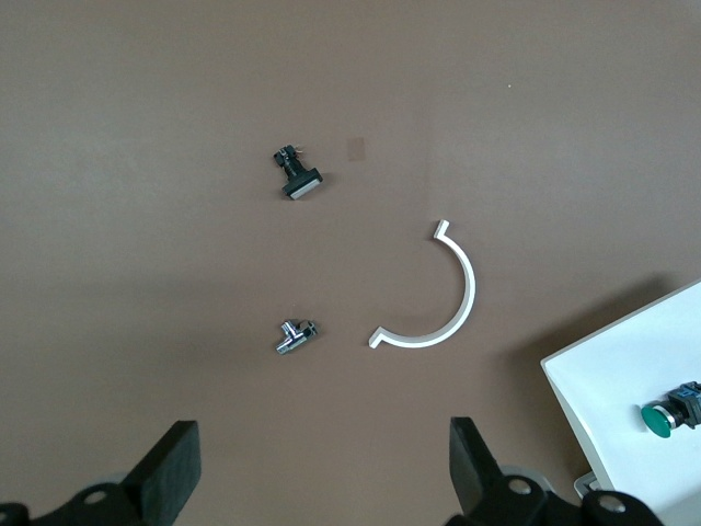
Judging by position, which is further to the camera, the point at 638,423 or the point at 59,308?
the point at 59,308

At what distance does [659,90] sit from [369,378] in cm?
54.0

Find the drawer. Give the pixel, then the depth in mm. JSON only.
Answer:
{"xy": [608, 401], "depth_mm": 520}

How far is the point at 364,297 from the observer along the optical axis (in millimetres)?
579

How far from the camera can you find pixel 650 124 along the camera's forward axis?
552 mm

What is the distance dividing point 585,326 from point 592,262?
0.291ft

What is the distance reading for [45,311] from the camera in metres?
0.581

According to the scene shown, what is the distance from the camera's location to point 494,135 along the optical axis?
0.554 meters

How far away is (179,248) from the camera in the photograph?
1.872 feet

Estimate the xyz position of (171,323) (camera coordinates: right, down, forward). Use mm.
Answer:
(-251, 77, 583)

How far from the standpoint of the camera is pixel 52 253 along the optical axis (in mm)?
571

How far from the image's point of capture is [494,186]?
56.2 centimetres

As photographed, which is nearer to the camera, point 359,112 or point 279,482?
point 359,112

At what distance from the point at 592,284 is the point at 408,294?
25.3 centimetres

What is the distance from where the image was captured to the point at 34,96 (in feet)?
1.795

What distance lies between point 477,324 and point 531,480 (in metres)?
0.492

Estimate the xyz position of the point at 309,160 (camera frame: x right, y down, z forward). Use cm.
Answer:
(-5.8, -14.1, 55.7)

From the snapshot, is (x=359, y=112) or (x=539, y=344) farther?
(x=539, y=344)

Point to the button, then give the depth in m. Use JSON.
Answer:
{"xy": [668, 415], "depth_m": 0.496}
